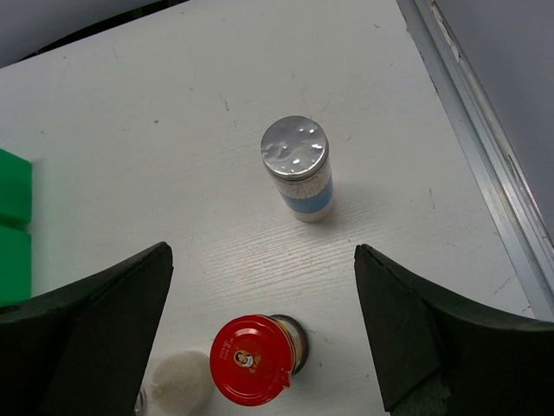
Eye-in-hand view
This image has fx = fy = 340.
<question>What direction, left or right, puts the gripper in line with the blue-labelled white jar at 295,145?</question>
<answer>I'd say right.</answer>
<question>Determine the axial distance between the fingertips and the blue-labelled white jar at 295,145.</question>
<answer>5.6 in along the approach axis.</answer>
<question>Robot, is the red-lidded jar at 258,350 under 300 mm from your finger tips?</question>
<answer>yes</answer>
